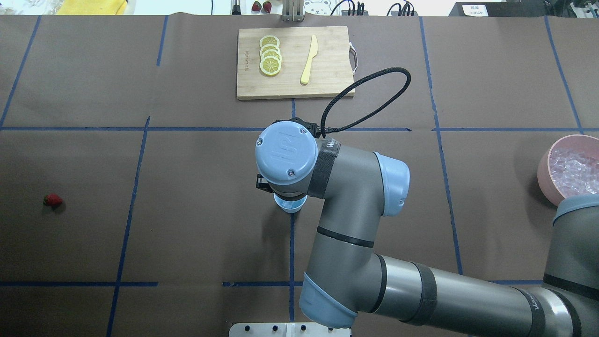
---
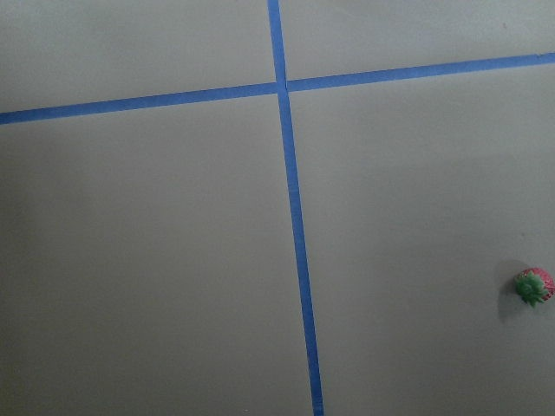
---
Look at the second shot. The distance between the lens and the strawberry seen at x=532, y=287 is 350 mm.
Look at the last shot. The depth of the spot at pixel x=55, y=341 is 371 mm.
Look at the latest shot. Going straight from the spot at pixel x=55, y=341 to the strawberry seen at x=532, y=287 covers 431 mm.
